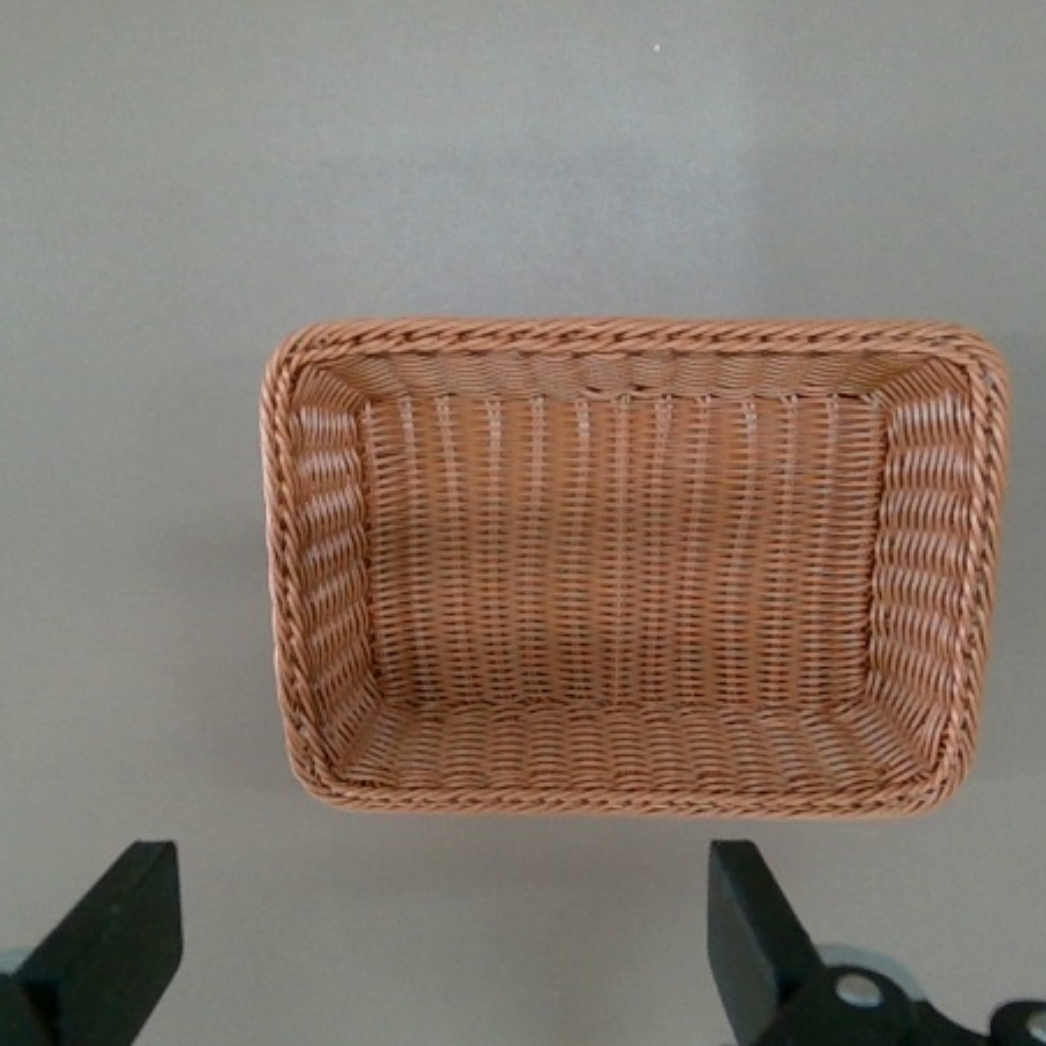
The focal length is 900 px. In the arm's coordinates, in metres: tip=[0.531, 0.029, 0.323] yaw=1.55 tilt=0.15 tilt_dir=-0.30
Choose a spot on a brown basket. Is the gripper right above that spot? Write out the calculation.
Brown basket: at (313, 556)
Going straight down, the gripper lands at: (508, 497)
Gap right in the picture ~ -0.094 m
Gap up in the picture ~ -0.018 m
Picture right, in the arm's axes = (cos(yaw), sin(yaw)) = (cos(1.55), sin(1.55)) = (0.021, 1.000)
Picture up, in the arm's axes = (-sin(yaw), cos(yaw)) = (-1.000, 0.021)
Move = gap right * picture right + gap up * picture up = -0.094 * (0.021, 1.000) + (-0.018) * (-1.000, 0.021) = (0.016, -0.094) m
New position = tip + move = (0.531, 0.029) + (0.016, -0.094) = (0.547, -0.065) m
Distance to move = sqrt(0.016**2 + (-0.094)**2) = 0.095 m
Lined up (within 0.02 m)? 0.095 >= 0.02, so no
